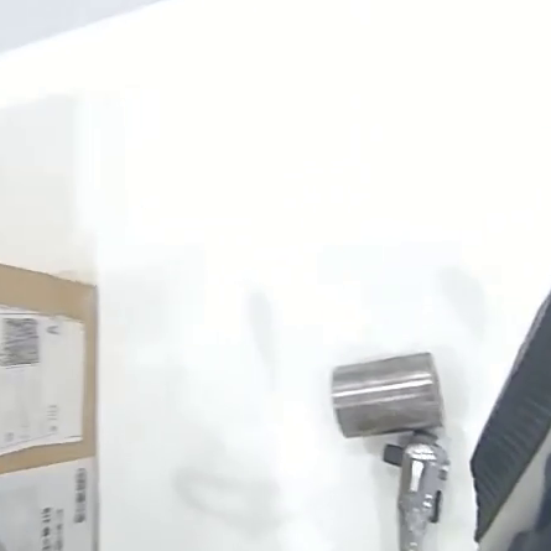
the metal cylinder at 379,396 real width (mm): 37
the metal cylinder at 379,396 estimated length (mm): 54
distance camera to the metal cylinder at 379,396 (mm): 298
